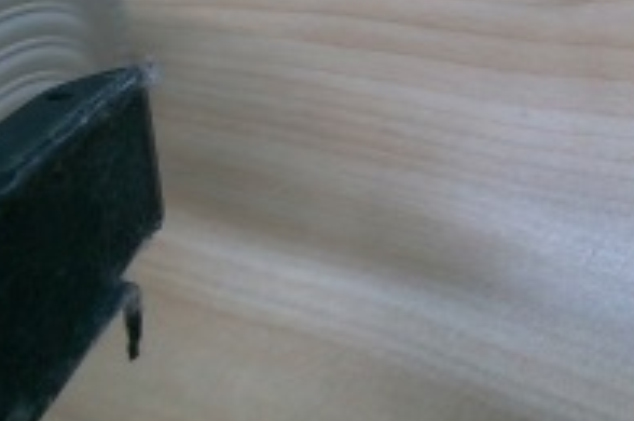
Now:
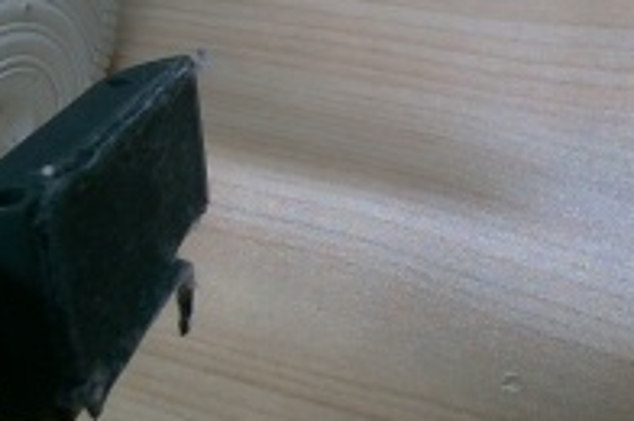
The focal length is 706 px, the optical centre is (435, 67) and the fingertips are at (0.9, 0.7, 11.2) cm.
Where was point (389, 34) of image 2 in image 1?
[396, 114]
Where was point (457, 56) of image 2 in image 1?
[463, 140]
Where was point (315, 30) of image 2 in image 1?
[322, 107]
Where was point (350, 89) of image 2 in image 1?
[357, 169]
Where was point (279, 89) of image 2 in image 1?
[286, 166]
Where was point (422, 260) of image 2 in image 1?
[425, 350]
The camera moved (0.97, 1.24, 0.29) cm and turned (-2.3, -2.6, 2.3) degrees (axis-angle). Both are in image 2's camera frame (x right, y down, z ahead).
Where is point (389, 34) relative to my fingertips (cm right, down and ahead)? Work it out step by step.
Same point in image 1: (396, 114)
Lens distortion: small
With the camera's turn undone = (396, 114) rotated by (2.3, 2.6, -2.3) degrees = (429, 86)
Disparity in y = 86 - 34 = 52 px
Pixels from centre = 86 - 67 = 19 px
Depth = (focal length * move down - pixels from centre * move ahead) / disparity = (706 * 1.24 - 19 * 0.29) / 52 = (875.44 - 5.51) / 52 = 869.93 / 52 = 16.7 cm
Right of the camera = (x - centre x) * depth / focal length = (389 - 435) * 16.7 / 706 = -1.1 cm
Down from the camera = (y - centre y) * depth / focal length = (34 - 67) * 16.7 / 706 = -0.8 cm
Offset = (right, down, depth) - fingertips = (-1.1, -0.8, 16.7) - (0.9, 0.7, 11.2) = (-2.0, -1.5, 5.5) cm
Between the fingers? no
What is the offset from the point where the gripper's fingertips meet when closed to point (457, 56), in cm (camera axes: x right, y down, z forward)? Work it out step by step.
Same point in image 1: (463, 140)
Lens distortion: small
With the camera's turn undone = (463, 140) rotated by (2.3, 2.6, -2.3) degrees = (497, 110)
Disparity in y = 110 - 56 = 54 px
Pixels from centre = 110 - 67 = 43 px
Depth = (focal length * move down - pixels from centre * move ahead) / disparity = (706 * 1.24 - 43 * 0.29) / 54 = (875.44 - 12.47) / 54 = 862.97 / 54 = 16.0 cm
Right of the camera = (x - centre x) * depth / focal length = (457 - 435) * 16.0 / 706 = 0.5 cm
Down from the camera = (y - centre y) * depth / focal length = (56 - 67) * 16.0 / 706 = -0.2 cm
Offset = (right, down, depth) - fingertips = (0.5, -0.2, 16.0) - (0.9, 0.7, 11.2) = (-0.4, -0.9, 4.8) cm
Between the fingers? no
